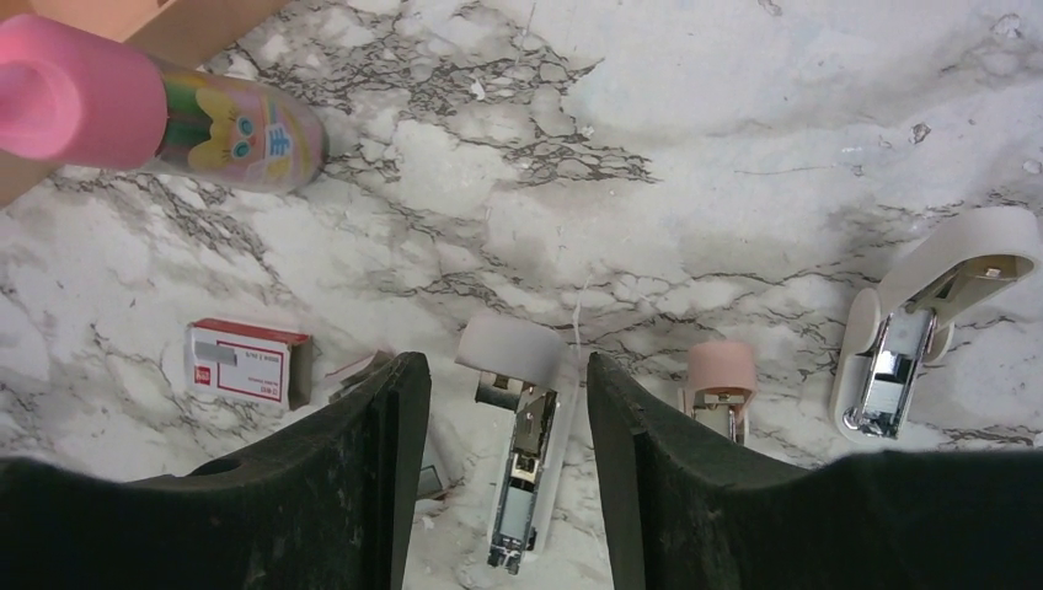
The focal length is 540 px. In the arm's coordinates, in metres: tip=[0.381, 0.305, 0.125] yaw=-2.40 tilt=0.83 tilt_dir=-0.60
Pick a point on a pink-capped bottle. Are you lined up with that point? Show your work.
Pink-capped bottle: at (102, 107)
Going straight down, the gripper lands at: (505, 365)
Offset right in the picture ≈ -0.122 m
Offset up in the picture ≈ 0.077 m
Picture right, in the arm's axes = (cos(yaw), sin(yaw)) = (cos(-2.40), sin(-2.40)) = (-0.737, -0.675)
Picture up, in the arm's axes = (-sin(yaw), cos(yaw)) = (0.675, -0.737)
Move = offset right × picture right + offset up × picture up = -0.122 × (-0.737, -0.675) + 0.077 × (0.675, -0.737) = (0.142, 0.026) m
New position = tip + move = (0.381, 0.305) + (0.142, 0.026) = (0.523, 0.331) m
Distance to move = √(0.142² + 0.026²) = 0.144 m
Lined up (within 0.02 m)? 0.144 ≥ 0.02, so no
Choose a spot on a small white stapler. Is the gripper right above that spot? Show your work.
Small white stapler: at (975, 257)
Going straight down, the gripper lands at: (505, 365)
Offset right in the picture ≈ 0.131 m
Offset up in the picture ≈ 0.031 m
Picture right, in the arm's axes = (cos(yaw), sin(yaw)) = (cos(-2.40), sin(-2.40)) = (-0.737, -0.675)
Picture up, in the arm's axes = (-sin(yaw), cos(yaw)) = (0.675, -0.737)
Move = offset right × picture right + offset up × picture up = 0.131 × (-0.737, -0.675) + 0.031 × (0.675, -0.737) = (-0.076, -0.111) m
New position = tip + move = (0.381, 0.305) + (-0.076, -0.111) = (0.305, 0.194) m
Distance to move = √((-0.076)² + (-0.111)²) = 0.135 m
Lined up (within 0.02 m)? 0.135 ≥ 0.02, so no
